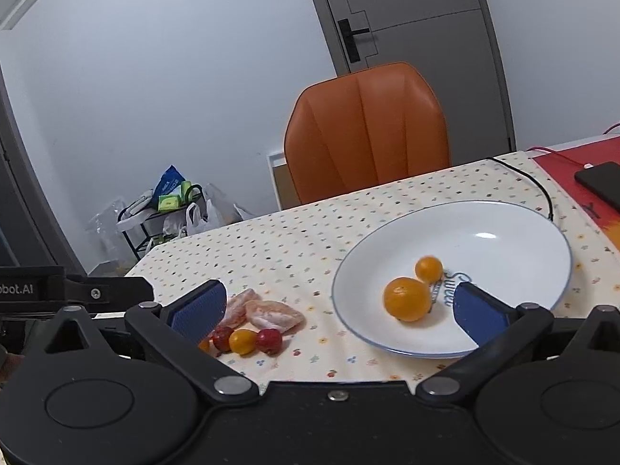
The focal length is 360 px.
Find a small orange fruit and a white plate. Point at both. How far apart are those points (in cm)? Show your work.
Small orange fruit: pixel (405, 295), depth ≈ 26.8 cm
White plate: pixel (506, 248), depth ≈ 31.1 cm
Difference across the image ≈ 11.2 cm
Depth difference = 31.1 − 26.8 = 4.3 cm
Straight-line distance = √(difference across the image² + depth difference²) = √(11.2² + 4.3²) = 12.0 cm
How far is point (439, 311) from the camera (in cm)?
28.2
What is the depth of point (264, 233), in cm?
54.7
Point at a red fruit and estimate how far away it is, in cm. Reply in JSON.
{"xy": [268, 338], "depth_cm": 29.6}
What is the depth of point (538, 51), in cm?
121.4
